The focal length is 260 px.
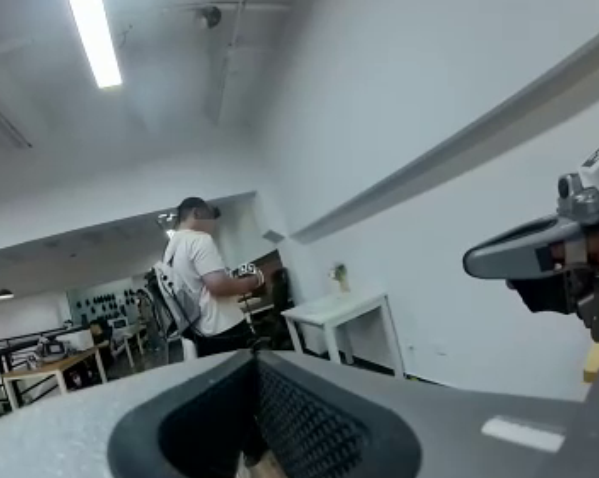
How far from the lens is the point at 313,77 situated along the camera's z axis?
1.869m

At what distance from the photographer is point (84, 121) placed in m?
2.322

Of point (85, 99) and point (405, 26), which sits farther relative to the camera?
point (85, 99)

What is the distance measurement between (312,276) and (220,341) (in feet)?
5.878

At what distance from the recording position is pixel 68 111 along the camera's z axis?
205.5 cm

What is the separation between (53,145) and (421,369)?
4.607 metres

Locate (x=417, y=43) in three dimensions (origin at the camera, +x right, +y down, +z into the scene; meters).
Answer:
(0.654, -0.990, 1.103)

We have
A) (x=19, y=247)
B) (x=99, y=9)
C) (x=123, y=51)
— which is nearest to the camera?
(x=99, y=9)

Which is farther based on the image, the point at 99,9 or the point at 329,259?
the point at 329,259

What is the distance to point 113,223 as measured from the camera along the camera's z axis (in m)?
2.472

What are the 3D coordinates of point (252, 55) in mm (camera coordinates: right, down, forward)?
(-403, -1830, 2168)

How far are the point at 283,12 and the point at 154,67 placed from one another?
136.1 centimetres

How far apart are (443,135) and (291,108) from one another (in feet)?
4.972

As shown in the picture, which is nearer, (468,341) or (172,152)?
(468,341)

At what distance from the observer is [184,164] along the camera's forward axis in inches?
112.16

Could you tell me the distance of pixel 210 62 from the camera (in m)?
2.219

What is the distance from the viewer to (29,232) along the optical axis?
197.4cm

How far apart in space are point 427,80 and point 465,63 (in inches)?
8.64

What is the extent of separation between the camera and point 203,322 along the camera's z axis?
134.7cm

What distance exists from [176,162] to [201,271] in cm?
209.8

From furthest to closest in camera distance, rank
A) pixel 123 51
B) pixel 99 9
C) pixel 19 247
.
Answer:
pixel 19 247, pixel 123 51, pixel 99 9

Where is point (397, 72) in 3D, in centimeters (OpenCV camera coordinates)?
(58.1, -91.8, 127.3)

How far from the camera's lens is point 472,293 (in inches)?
55.11
